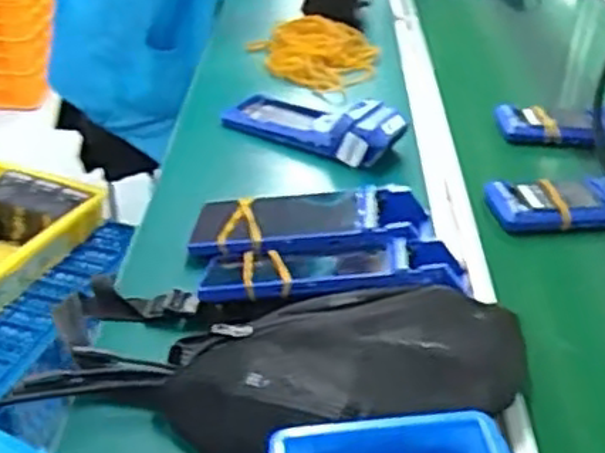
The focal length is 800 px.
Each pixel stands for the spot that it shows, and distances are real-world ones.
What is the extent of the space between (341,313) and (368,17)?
775mm

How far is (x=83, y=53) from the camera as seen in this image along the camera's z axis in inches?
53.73

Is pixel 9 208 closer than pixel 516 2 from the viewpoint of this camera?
Yes

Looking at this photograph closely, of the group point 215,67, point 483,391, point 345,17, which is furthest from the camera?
point 345,17

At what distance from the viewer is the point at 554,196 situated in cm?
84.4

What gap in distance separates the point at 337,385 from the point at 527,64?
134.0 cm

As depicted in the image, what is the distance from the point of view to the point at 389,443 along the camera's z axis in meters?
0.53

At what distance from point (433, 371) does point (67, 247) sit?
838mm

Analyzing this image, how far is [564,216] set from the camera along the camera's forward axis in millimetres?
822

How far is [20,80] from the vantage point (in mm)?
2231

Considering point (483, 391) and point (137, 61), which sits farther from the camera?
point (137, 61)

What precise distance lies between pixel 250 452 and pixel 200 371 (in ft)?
0.28

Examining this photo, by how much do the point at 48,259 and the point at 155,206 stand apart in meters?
0.44

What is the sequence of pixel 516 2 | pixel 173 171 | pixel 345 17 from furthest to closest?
pixel 516 2 → pixel 345 17 → pixel 173 171

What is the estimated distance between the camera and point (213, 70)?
3.650 ft

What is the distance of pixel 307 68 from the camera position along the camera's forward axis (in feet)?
3.60

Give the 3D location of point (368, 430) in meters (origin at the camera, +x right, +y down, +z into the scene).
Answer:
(0.043, 0.132, 0.525)

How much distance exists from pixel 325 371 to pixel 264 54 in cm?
67.3

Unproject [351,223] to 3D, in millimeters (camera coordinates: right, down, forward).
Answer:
(45, -3, 732)

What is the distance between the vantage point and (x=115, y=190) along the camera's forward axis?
1.50 metres

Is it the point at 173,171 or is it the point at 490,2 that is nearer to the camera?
the point at 173,171

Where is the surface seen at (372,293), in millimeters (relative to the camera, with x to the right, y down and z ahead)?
(55, 52, 628)

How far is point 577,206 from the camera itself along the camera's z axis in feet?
2.73
